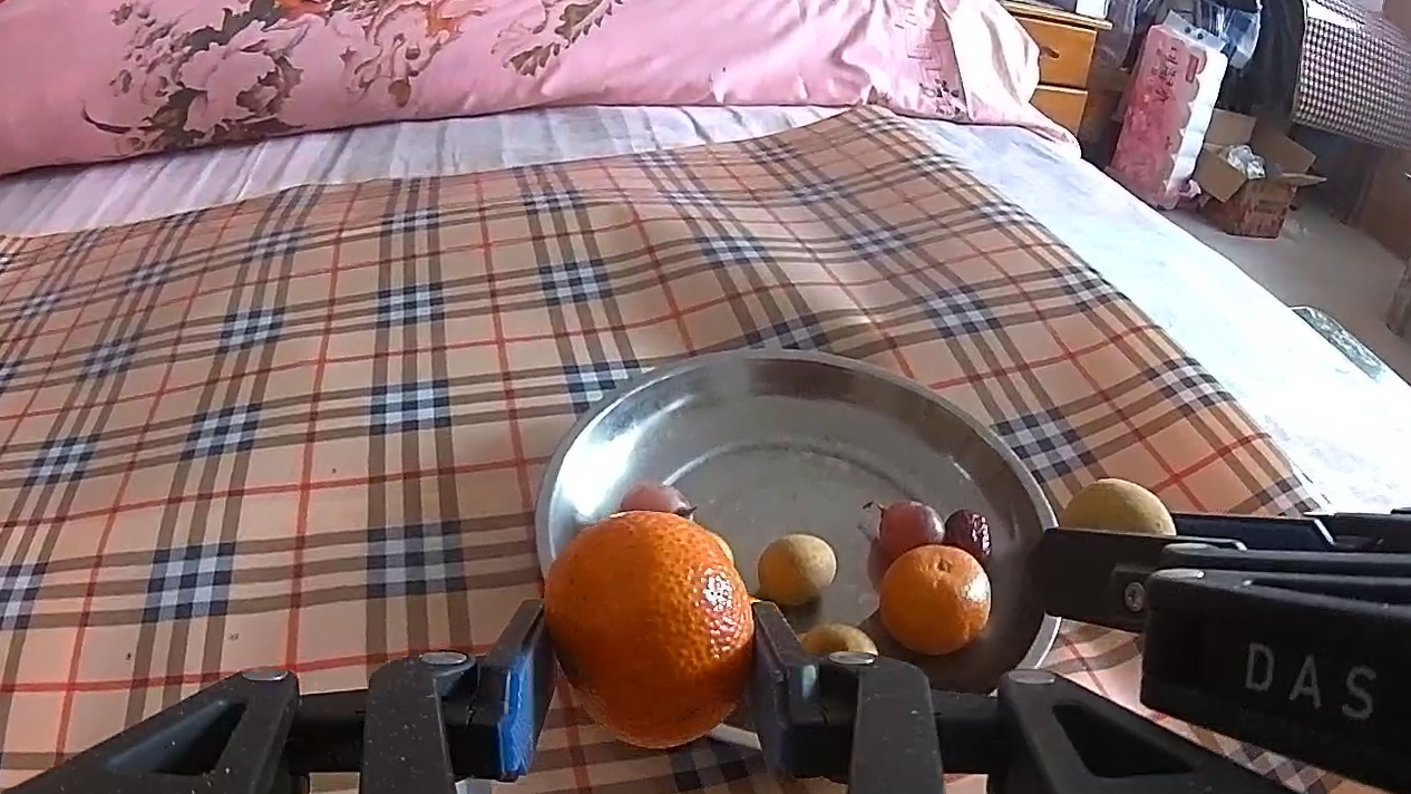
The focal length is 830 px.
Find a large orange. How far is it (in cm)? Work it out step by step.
Position in the image: (646, 602)
Edges: (602, 520), (705, 733)
Apparent size = sqrt((705 - 602)^2 + (733 - 520)^2) = 237 px
Real size ≈ 3.9 cm
Distance from the camera = focal length * real size / apparent size = 830 * 3.9 / 237 = 13.7 cm
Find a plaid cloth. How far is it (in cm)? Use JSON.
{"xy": [114, 472], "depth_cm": 34.9}
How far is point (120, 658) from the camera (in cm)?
26.9
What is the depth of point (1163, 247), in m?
0.701
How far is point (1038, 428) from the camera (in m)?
0.385
